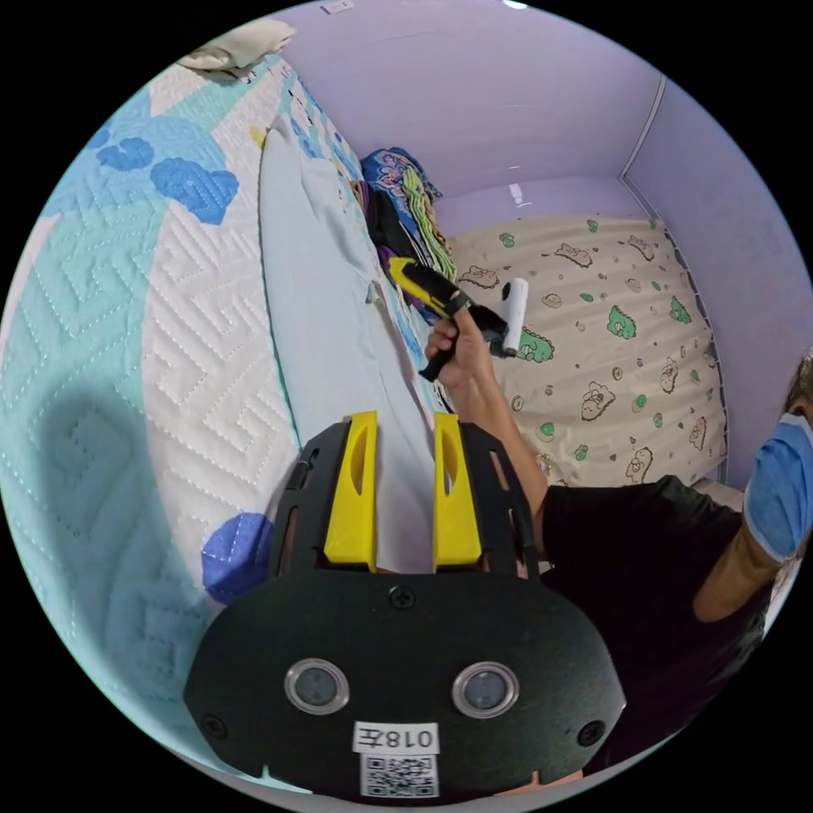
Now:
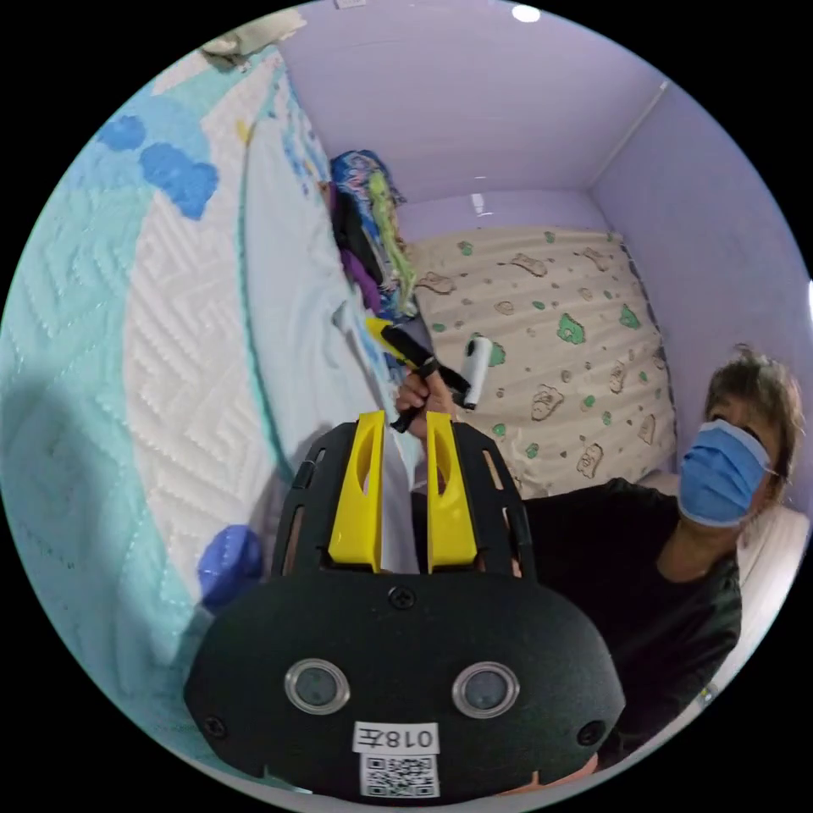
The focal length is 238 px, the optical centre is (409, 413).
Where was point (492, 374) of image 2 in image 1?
[540, 370]
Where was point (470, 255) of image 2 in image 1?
[512, 247]
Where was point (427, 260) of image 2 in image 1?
[469, 253]
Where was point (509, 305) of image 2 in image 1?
[556, 297]
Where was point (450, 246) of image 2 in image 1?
[492, 238]
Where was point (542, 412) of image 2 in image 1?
[592, 412]
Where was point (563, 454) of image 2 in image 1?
[613, 457]
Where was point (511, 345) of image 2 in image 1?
[559, 340]
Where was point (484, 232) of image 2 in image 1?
[526, 223]
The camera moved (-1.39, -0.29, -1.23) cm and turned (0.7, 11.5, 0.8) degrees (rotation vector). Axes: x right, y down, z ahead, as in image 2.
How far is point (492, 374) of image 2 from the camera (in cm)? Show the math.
Match in image 1: (540, 370)
Lens distortion: too large to triangulate
Estimated depth ≈ 153.6 cm
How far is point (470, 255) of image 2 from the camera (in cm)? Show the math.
Match in image 1: (512, 247)
Lens distortion: too large to triangulate
Estimated depth ≈ 149.3 cm
